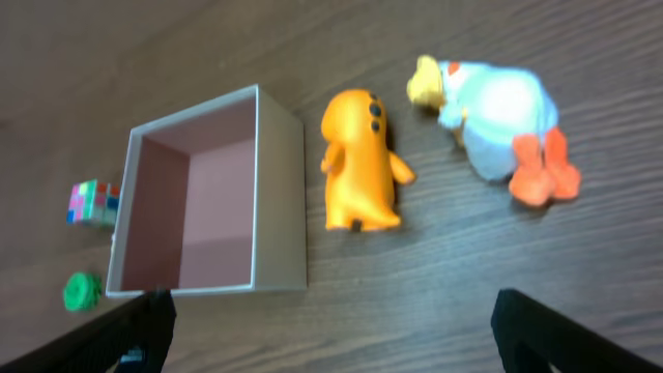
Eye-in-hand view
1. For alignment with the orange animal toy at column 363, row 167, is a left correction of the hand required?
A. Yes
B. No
B. No
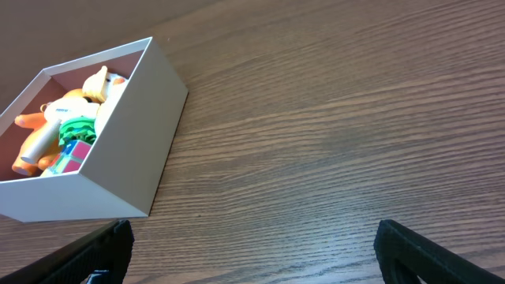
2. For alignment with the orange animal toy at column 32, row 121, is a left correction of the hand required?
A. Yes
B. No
A. Yes
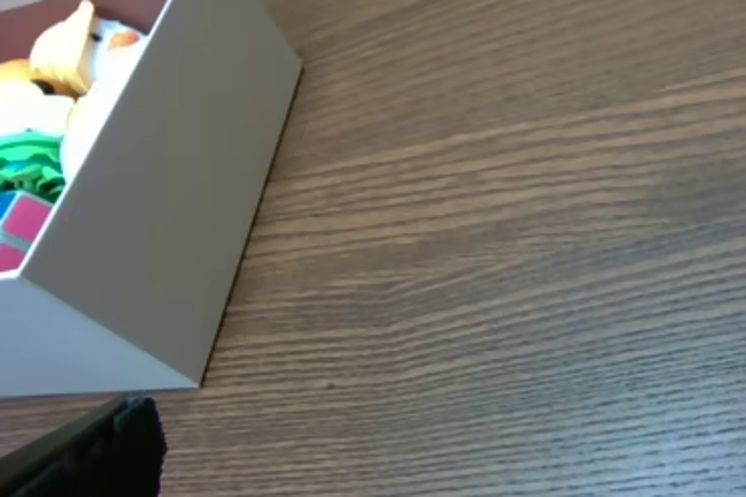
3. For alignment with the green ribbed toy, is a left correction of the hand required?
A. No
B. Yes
B. Yes
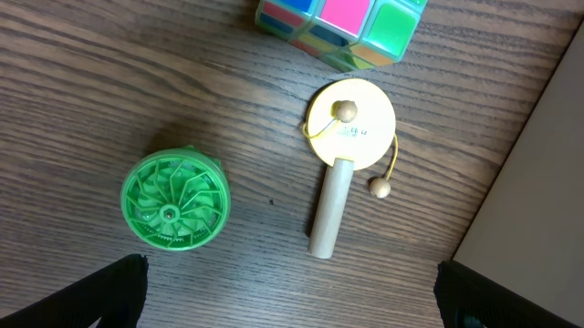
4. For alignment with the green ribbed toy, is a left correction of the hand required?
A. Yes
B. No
A. Yes
